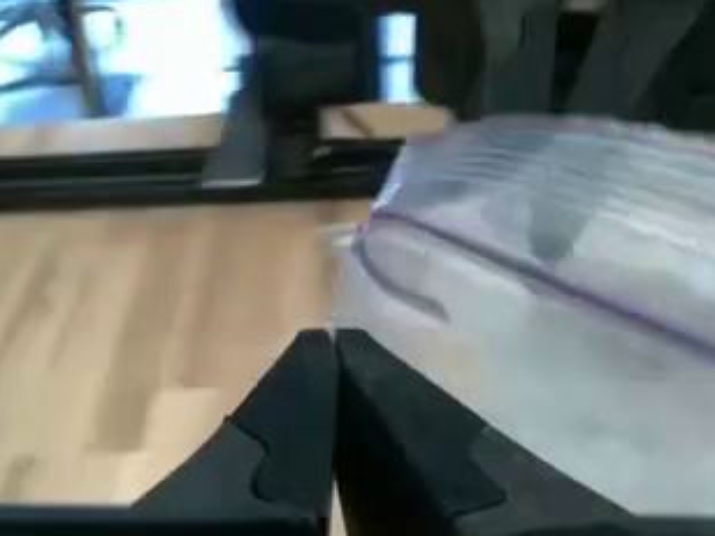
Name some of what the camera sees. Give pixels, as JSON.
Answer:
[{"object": "zip strip", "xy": [379, 279]}]

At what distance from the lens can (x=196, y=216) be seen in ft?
2.194

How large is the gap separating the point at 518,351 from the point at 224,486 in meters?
0.071

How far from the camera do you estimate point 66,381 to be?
1.699ft

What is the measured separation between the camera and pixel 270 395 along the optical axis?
0.081 metres

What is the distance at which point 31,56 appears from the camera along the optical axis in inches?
109.21

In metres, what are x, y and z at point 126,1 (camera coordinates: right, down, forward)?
(-1.030, -1.190, 3.203)

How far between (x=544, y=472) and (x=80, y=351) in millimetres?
524

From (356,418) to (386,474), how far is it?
1.1cm

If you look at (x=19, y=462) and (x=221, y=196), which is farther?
(x=221, y=196)

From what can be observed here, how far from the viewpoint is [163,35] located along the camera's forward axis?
9.530 ft

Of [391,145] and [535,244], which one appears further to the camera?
[391,145]

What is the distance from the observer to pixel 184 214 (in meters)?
0.672

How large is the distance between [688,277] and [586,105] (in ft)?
0.124

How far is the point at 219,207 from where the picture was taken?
0.677 meters

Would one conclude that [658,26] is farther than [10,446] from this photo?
No

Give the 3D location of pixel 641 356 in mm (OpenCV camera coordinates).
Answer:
(43, 13, 121)

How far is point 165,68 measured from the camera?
2.662 metres
